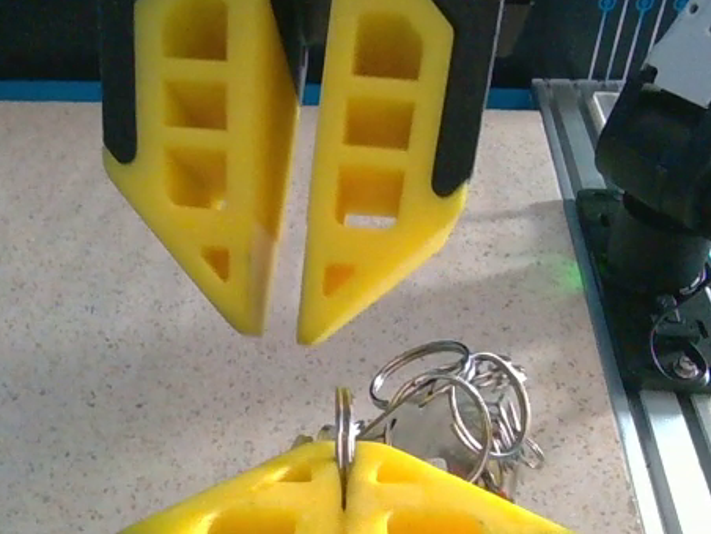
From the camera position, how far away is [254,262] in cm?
10.3

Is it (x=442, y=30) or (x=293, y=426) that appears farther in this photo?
(x=293, y=426)

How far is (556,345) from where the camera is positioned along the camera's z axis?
407 millimetres

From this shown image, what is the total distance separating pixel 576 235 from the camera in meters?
0.49

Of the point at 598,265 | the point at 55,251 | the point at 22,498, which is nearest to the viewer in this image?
the point at 22,498

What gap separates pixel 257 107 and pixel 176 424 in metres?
0.31

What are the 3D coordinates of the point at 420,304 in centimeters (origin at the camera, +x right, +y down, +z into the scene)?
(4.6, 2.7, 43.7)

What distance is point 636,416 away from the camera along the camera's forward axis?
0.37 metres

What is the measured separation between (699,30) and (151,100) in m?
0.33

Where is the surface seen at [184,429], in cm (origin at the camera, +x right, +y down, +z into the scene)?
(-10.3, 9.7, 36.7)

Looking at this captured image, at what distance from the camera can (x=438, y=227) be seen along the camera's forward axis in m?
0.10

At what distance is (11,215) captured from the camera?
0.53 m

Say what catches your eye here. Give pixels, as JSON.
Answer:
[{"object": "keyring", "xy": [345, 430]}, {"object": "keys", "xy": [460, 404]}]

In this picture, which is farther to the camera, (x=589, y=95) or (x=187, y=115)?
(x=589, y=95)

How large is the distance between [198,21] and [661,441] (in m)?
0.35

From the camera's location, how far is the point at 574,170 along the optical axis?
0.55 meters

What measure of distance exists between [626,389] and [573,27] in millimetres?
414

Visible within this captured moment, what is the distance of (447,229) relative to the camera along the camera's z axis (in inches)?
3.90
